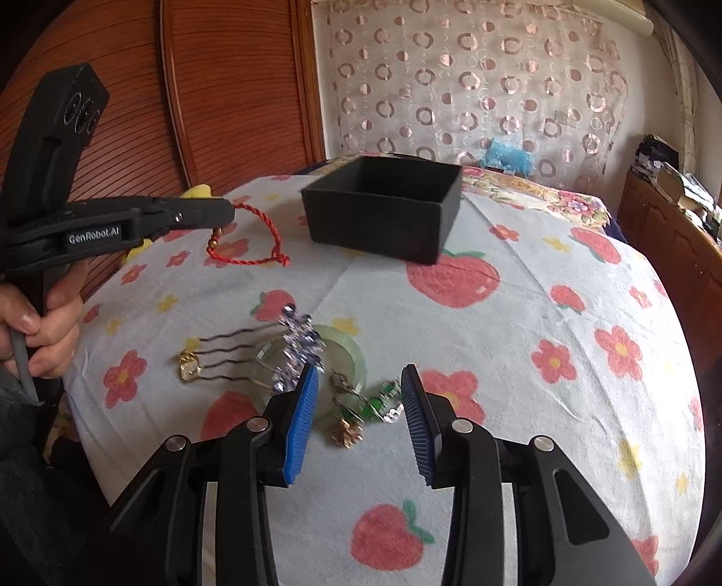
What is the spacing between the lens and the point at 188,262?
27.3 centimetres

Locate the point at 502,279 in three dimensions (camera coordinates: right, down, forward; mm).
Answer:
(119, -20, 210)

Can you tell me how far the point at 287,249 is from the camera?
10.46 inches

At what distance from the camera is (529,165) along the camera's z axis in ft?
4.953

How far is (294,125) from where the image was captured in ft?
3.718

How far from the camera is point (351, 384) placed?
151 mm

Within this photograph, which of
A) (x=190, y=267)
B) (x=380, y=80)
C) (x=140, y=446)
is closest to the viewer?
(x=140, y=446)

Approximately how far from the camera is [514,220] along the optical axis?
0.287 m

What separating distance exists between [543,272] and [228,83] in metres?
1.160

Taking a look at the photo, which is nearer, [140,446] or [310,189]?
[140,446]

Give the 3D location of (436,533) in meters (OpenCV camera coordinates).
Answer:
(0.034, 0.104, 0.090)

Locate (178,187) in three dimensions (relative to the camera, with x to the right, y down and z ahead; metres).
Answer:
(-0.638, -0.411, 0.762)

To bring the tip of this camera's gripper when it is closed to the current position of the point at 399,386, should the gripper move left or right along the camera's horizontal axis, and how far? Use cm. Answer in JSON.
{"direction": "right", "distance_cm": 2.1}

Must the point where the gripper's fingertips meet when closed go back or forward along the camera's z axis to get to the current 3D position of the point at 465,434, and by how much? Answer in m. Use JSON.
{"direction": "back", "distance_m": 0.059}

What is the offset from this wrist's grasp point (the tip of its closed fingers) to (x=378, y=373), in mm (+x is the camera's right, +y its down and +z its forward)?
(10, 4, 29)

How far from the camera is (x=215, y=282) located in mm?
238

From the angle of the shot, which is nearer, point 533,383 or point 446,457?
point 446,457

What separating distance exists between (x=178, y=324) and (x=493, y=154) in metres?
2.131

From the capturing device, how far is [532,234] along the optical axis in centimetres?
26.3

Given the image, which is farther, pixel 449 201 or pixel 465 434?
pixel 449 201

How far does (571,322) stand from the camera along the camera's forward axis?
168 millimetres

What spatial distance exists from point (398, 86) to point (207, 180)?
163.2cm

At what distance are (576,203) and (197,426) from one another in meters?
1.469

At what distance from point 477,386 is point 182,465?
14.7 centimetres

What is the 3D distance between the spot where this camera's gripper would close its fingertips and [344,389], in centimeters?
2.5

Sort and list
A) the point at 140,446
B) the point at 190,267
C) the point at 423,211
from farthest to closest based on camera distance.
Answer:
1. the point at 190,267
2. the point at 423,211
3. the point at 140,446

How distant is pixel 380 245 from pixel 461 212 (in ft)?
0.440
